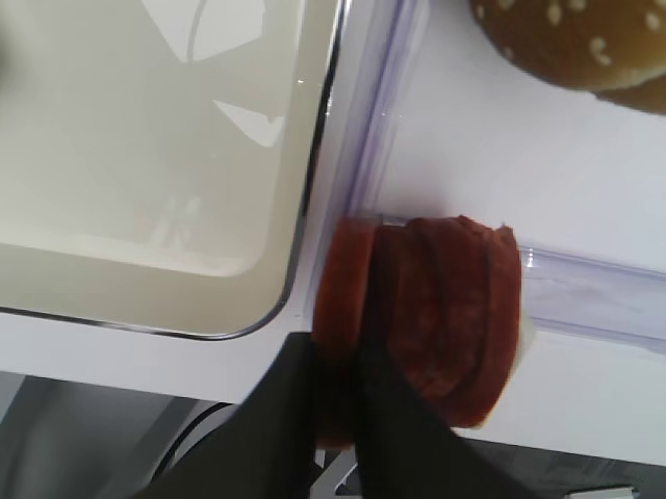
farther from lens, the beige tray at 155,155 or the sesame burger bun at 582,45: beige tray
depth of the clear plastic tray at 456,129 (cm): 16.8
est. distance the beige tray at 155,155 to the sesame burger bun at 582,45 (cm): 13.2
